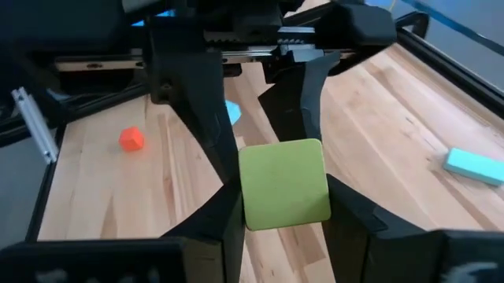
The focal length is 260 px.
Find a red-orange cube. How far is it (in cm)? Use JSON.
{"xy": [131, 137], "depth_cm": 45.7}
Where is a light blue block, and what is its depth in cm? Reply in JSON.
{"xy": [475, 166], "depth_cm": 32.2}
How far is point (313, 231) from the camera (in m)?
0.328
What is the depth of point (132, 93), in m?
0.575
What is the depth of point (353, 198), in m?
0.081
